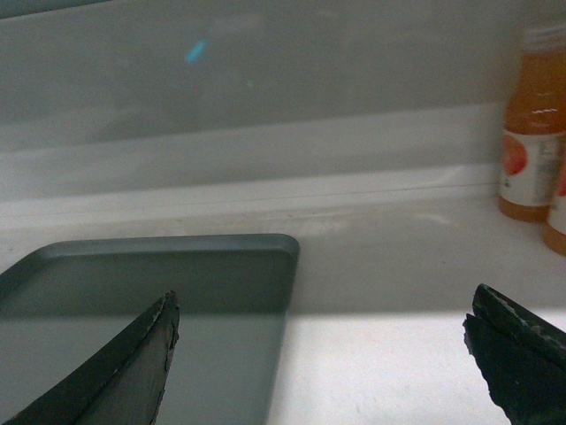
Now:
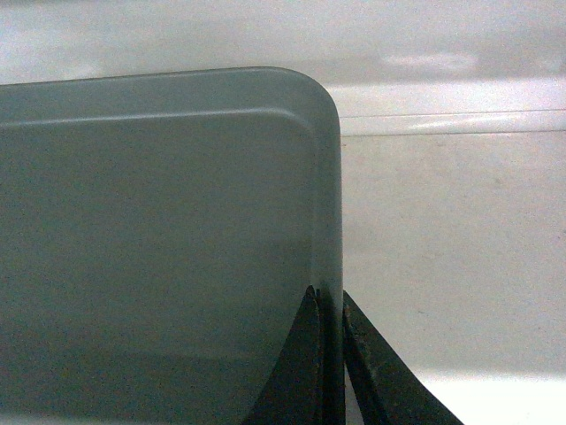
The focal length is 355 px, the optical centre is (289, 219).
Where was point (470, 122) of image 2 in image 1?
[399, 195]
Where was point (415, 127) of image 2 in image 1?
[365, 199]
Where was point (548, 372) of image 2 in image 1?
[422, 314]
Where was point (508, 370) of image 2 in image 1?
[400, 315]
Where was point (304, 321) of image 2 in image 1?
on the gripper
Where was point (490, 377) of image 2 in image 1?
[389, 319]
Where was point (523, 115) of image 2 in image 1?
[432, 189]
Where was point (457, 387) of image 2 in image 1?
[369, 323]
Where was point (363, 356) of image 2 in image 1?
on the gripper
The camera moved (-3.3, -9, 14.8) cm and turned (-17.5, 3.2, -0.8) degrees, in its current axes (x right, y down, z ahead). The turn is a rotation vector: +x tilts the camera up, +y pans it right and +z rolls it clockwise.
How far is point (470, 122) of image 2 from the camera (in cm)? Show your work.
Same point in image 1: (399, 195)
Lens distortion: small
Without the rotation = (399, 195) rotated by (17.5, -3.2, 0.8) degrees = (385, 83)
Disparity in x = 385 - 470 = -85 px
Pixels from centre = 385 - 289 = 96 px
Depth = (focal length * move right - pixels from centre * move ahead) / disparity = (355 * (-3.3) - 96 * 14.8) / (-85) = (-1171.5 - 1420.8) / (-85) = -2592.3 / (-85) = 30.5 cm
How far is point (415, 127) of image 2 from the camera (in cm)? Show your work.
Same point in image 1: (365, 199)
Lens distortion: small
Without the rotation = (365, 199) rotated by (17.5, -3.2, 0.8) degrees = (350, 87)
Disparity in x = 350 - 415 = -65 px
Pixels from centre = 350 - 289 = 61 px
Depth = (focal length * move right - pixels from centre * move ahead) / disparity = (355 * (-3.3) - 61 * 14.8) / (-65) = (-1171.5 - 902.8) / (-65) = -2074.3 / (-65) = 31.9 cm
